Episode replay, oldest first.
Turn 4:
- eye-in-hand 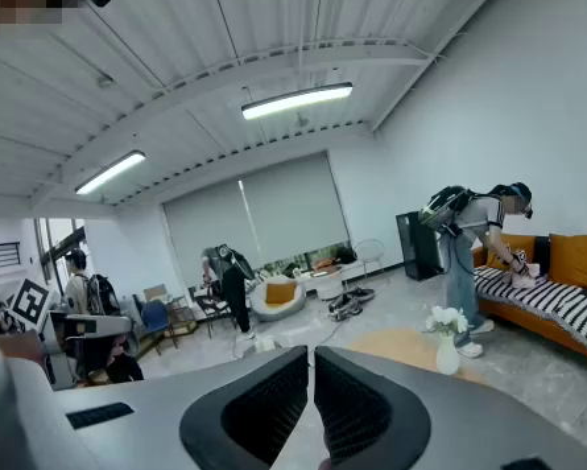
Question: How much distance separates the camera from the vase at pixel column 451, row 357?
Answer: 1.9 feet

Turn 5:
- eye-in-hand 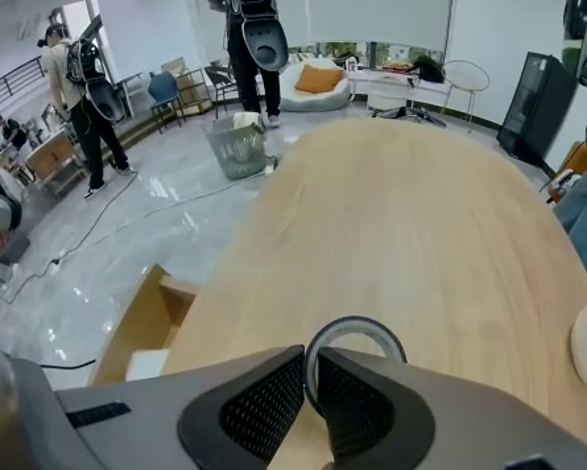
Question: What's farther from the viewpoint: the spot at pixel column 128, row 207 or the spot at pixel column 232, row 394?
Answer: The spot at pixel column 128, row 207

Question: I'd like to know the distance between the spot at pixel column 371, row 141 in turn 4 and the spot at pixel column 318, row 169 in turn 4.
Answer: 3.8 feet

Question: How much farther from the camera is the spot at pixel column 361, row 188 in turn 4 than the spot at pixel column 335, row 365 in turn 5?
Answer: 11.3 feet

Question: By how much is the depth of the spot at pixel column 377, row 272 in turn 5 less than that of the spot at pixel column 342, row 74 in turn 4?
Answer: 6.0 feet

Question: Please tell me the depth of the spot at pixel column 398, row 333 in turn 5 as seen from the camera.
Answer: 0.4 feet

